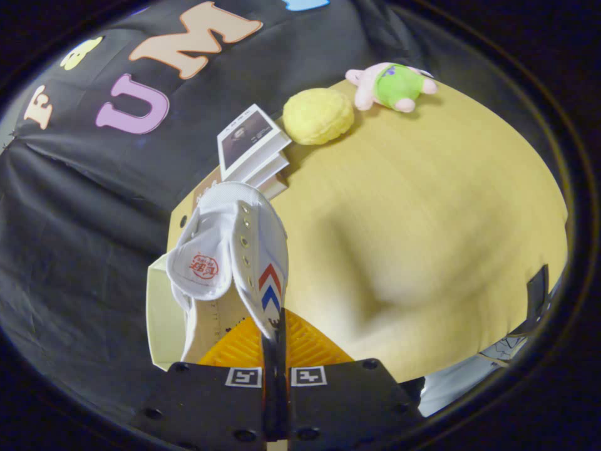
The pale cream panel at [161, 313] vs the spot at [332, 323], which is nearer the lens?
The spot at [332, 323]
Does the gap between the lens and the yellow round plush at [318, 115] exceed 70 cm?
No
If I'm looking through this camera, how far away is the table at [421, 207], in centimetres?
28.3 cm
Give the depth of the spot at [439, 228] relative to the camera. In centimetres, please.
25.7 cm
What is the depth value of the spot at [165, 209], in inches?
39.4 in
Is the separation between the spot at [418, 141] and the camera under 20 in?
Yes
